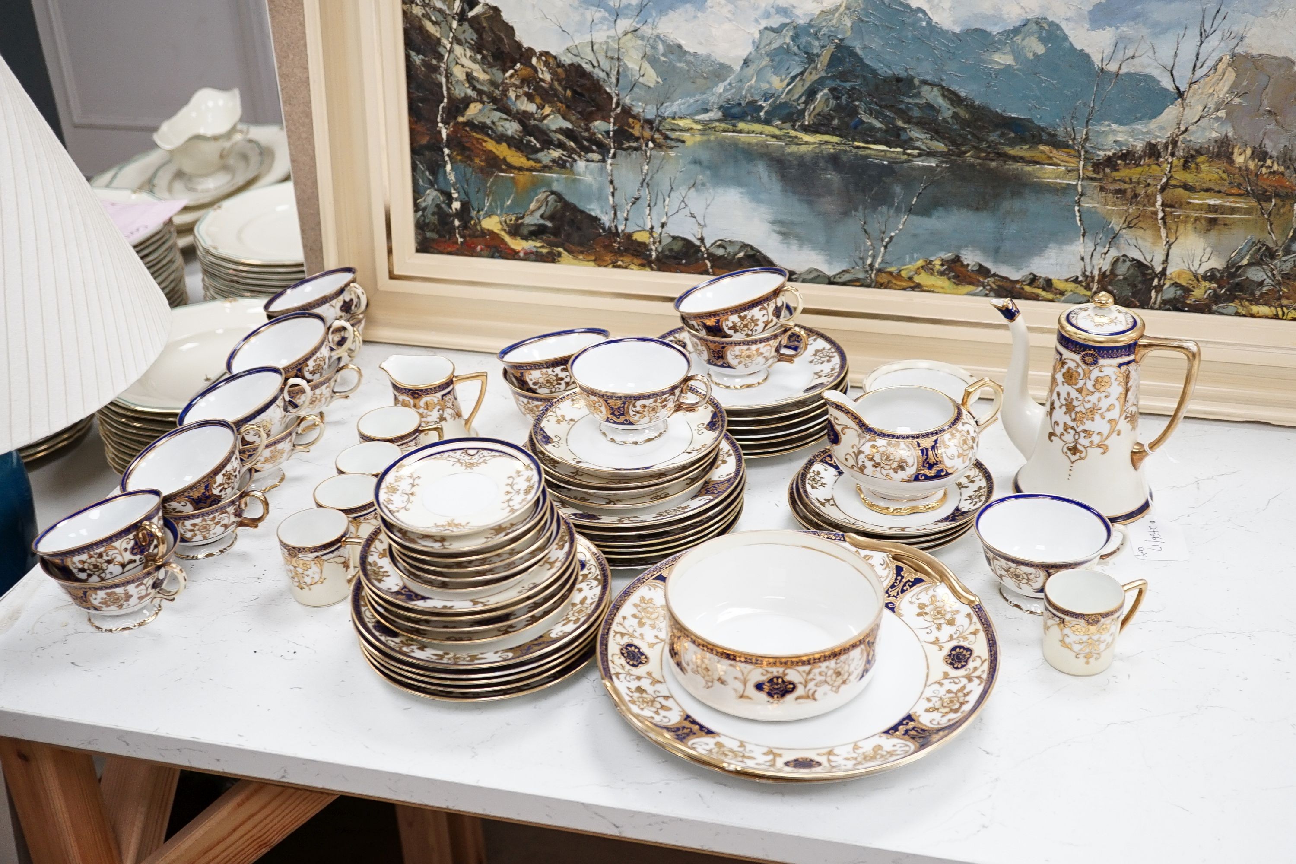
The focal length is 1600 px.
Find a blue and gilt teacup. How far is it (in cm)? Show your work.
Position in the image: (636, 386)
Opposite edges: (572, 377), (710, 394)
Size in the image = √((710 − 572)² + (394 − 377)²) = 139 px
Physical size ≈ 12.2 cm
Distance = focal length × physical size / size in the image = 1600 × 12.2 / 139 = 140.4 cm
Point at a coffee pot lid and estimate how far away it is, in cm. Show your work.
Position in the image: (1103, 320)
Opposite edges: (1063, 314), (1142, 327)
Size in the image = √((1142 − 1063)² + (327 − 314)²) = 80 px
Physical size ≈ 6.5 cm
Distance = focal length × physical size / size in the image = 1600 × 6.5 / 80 = 130.0 cm
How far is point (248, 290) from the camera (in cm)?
177.7
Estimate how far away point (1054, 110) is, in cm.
143.2
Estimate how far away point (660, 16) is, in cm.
147.9
